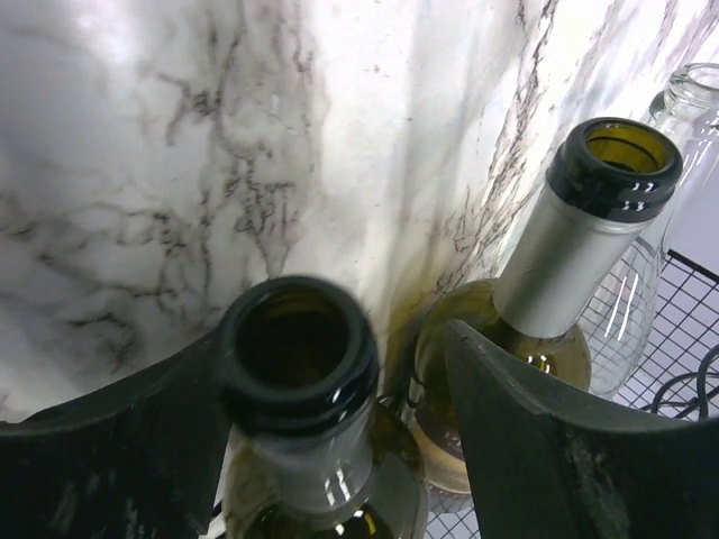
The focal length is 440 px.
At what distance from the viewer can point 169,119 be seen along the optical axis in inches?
3.75

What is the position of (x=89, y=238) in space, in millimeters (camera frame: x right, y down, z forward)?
(-63, -8, 101)

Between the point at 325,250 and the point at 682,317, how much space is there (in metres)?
0.562

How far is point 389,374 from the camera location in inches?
10.48

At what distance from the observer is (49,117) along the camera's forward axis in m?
0.082

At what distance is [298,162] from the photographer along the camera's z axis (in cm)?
12.4

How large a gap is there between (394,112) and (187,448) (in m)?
0.109

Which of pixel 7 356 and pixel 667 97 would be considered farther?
pixel 667 97

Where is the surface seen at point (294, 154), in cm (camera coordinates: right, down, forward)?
(-1.9, -3.3, 12.2)

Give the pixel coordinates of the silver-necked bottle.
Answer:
[573,236]

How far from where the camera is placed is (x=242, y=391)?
87mm

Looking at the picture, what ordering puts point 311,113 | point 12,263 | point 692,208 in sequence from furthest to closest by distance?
point 692,208, point 311,113, point 12,263

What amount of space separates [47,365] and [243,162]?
2.93 inches

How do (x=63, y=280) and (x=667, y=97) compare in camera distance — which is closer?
(x=63, y=280)

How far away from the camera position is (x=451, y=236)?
0.207m

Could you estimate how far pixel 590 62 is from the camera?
0.187 meters

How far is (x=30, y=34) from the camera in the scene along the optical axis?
7.3 centimetres

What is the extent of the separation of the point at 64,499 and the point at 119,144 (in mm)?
67
